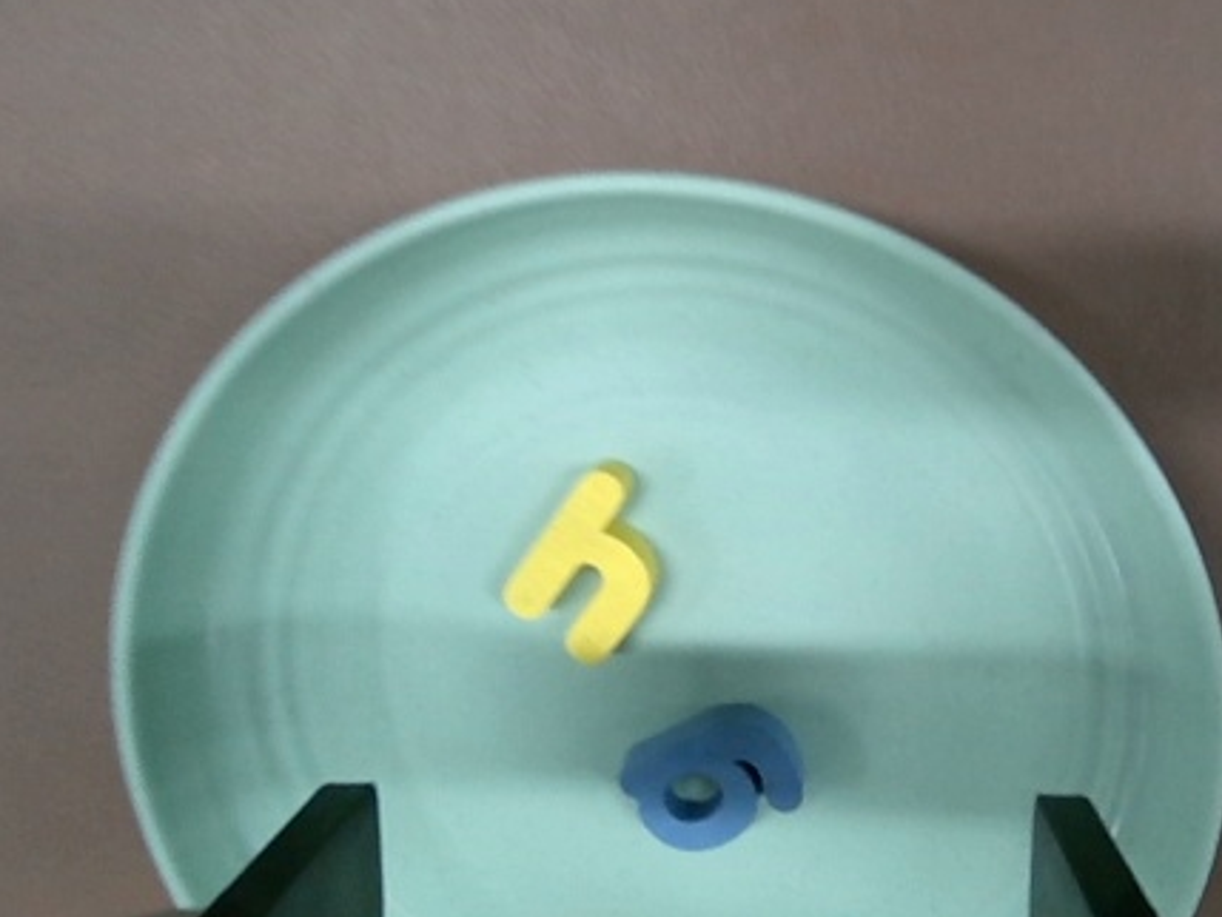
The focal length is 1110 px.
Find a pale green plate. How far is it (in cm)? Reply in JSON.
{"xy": [884, 391], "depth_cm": 19.9}
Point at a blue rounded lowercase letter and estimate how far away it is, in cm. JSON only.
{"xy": [707, 776], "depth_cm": 21.8}
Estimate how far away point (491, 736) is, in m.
0.224
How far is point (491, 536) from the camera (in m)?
0.214
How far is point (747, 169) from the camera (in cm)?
20.0
